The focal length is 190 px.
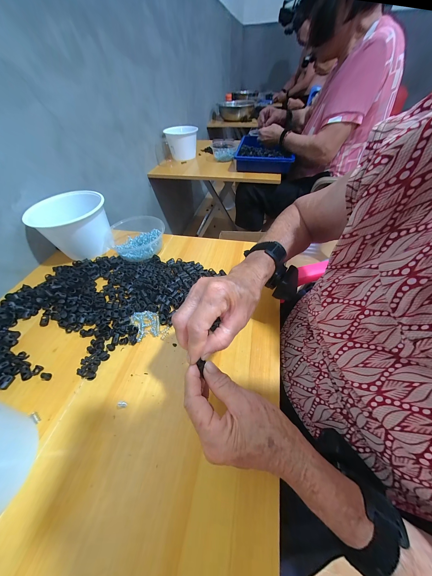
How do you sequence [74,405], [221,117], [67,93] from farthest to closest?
[221,117], [67,93], [74,405]

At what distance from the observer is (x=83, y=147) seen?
555mm

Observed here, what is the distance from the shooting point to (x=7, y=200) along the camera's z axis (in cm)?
40.7

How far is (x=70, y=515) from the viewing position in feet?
0.68

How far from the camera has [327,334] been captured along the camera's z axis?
24.7 centimetres

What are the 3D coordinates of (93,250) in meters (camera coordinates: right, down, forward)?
(-0.308, -0.095, 0.475)

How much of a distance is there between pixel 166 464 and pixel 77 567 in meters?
0.11

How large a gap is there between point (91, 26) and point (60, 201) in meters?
0.50

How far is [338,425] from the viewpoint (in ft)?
0.82

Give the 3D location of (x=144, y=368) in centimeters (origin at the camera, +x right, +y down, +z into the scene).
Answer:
(-11.6, 13.0, 30.8)

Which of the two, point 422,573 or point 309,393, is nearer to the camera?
point 422,573

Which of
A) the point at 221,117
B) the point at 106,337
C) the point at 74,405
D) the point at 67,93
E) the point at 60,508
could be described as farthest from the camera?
the point at 221,117

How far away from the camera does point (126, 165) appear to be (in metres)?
0.72

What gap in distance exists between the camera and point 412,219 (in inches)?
7.07

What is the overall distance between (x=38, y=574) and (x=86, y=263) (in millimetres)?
448

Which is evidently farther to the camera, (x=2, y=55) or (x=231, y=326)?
(x=2, y=55)

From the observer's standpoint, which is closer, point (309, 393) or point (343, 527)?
point (343, 527)

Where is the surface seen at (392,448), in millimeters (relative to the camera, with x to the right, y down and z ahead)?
(176, 160, 189)

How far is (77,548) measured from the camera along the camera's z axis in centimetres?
19.3

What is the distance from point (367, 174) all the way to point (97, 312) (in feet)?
1.47

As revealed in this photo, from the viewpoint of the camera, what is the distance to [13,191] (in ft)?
1.36

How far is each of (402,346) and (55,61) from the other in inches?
33.54

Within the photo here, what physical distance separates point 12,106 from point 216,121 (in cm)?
150.8
